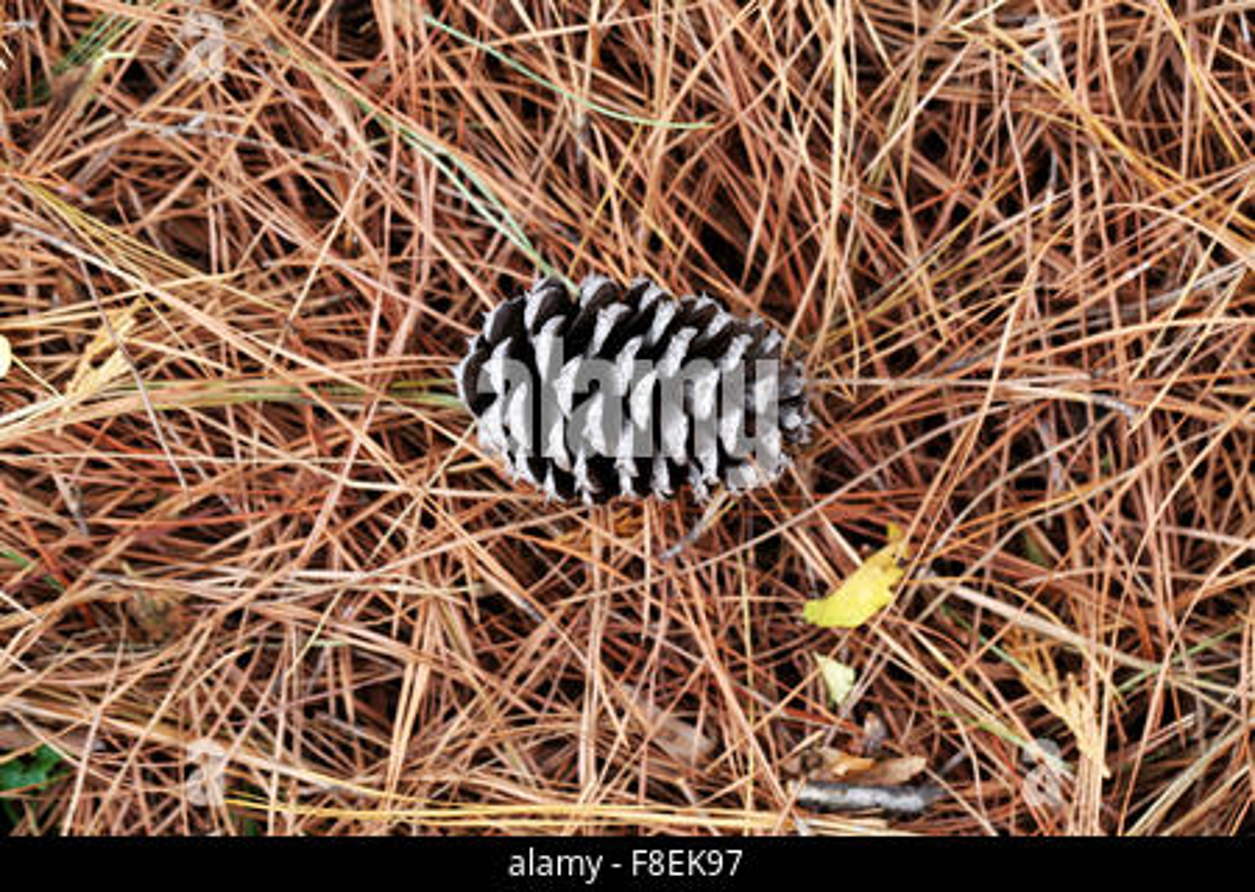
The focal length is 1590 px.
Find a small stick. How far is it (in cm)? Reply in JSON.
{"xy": [865, 795], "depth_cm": 45.2}
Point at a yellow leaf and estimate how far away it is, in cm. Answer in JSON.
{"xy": [863, 589], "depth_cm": 44.9}
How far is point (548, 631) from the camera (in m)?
0.454
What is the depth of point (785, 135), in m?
0.450
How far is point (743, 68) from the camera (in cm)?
45.0
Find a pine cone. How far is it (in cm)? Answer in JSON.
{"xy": [631, 391], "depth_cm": 40.3}
